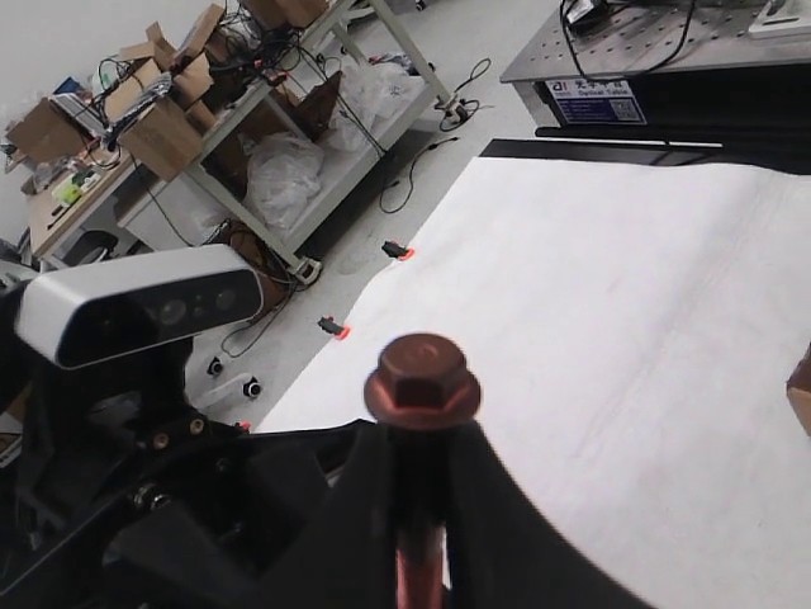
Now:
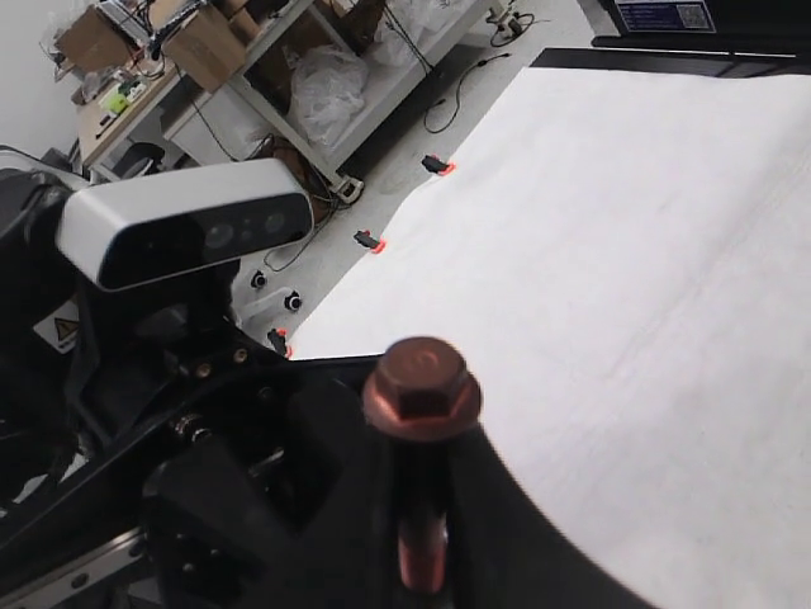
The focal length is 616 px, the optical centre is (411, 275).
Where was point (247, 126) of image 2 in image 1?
[204, 212]
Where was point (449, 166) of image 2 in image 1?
[408, 252]
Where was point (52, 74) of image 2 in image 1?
[3, 165]
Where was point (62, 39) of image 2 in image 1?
[14, 131]
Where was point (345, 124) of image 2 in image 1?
[302, 208]
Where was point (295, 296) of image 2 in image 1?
[254, 382]
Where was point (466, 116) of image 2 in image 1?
[421, 196]
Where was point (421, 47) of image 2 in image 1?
[374, 133]
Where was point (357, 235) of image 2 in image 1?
[321, 321]
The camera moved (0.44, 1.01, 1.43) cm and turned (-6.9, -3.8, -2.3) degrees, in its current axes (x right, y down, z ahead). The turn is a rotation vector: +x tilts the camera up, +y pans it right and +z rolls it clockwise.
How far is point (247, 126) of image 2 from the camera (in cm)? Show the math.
In image 1: (204, 212)
Lens distortion: small
Without the rotation = (204, 212) rotated by (6.9, 3.8, 2.3) degrees = (249, 130)
Parallax in y = 130 - 126 = 4 px, too small to triangulate
Estimated depth ≈ 271.7 cm
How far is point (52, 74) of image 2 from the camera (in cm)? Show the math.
In image 1: (3, 165)
Lens distortion: small
Without the rotation = (3, 165) rotated by (6.9, 3.8, 2.3) degrees = (54, 77)
Parallax in y = 77 - 74 = 3 px, too small to triangulate
Estimated depth ≈ 320.0 cm
